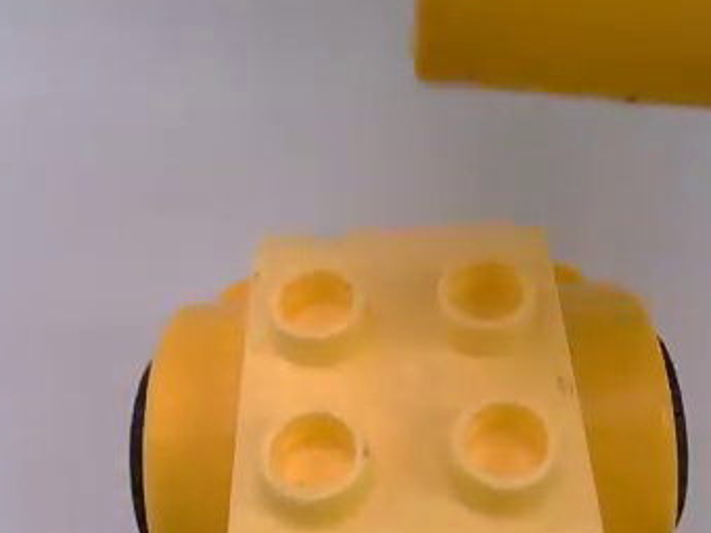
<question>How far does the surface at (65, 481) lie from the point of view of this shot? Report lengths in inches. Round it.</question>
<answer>Its depth is about 5 inches.</answer>
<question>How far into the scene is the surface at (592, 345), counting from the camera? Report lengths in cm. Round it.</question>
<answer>It's 8 centimetres away.</answer>
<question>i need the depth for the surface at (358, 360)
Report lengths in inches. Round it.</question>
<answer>Close to 3 inches.</answer>
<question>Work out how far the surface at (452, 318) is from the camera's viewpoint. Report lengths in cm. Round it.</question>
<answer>Maybe 7 centimetres.</answer>
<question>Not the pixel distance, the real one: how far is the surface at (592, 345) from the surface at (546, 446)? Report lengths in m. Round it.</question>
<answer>Roughly 0.02 metres.</answer>
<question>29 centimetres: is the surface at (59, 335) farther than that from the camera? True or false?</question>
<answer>false</answer>
